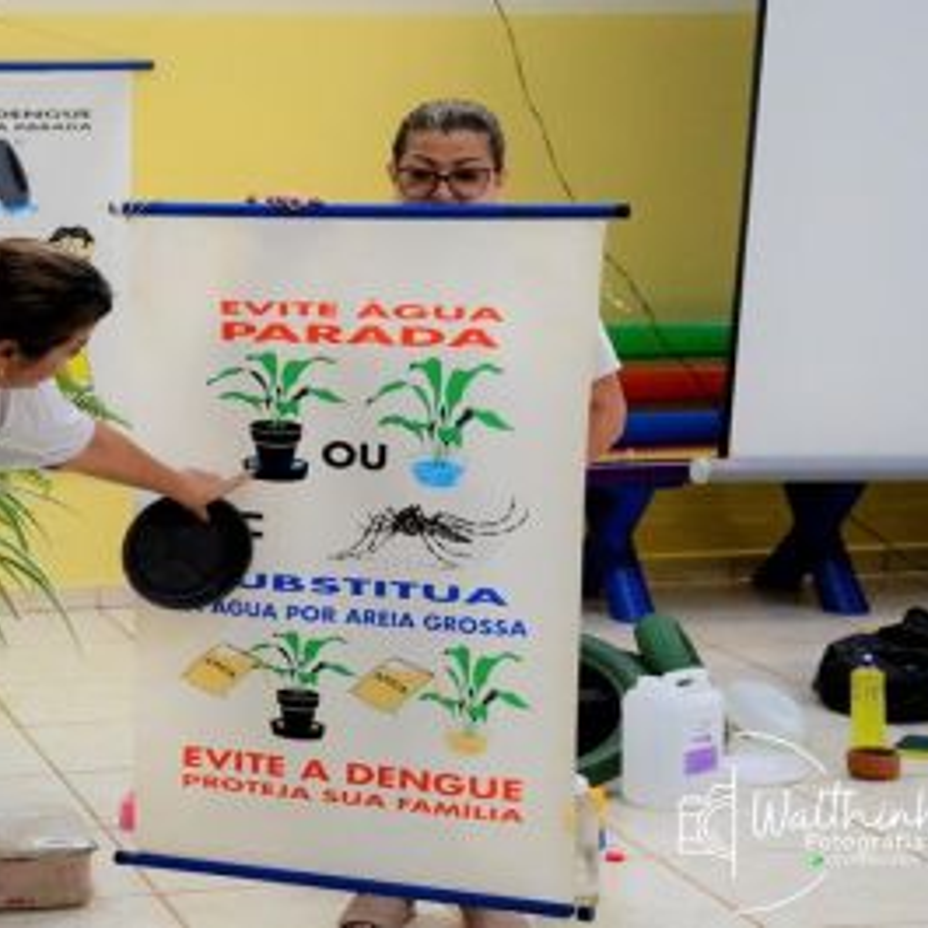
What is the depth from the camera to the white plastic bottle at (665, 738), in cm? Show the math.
Edge pixels: (672, 671), (672, 807)
Real size parallel to the image plane: about 25.7 cm
Apparent size = 807 - 671 = 136 px
Focal length: about 2090 px
Distance from the camera = focal length * real size / apparent size = 2090 * 25.7 / 136 = 394.9 cm
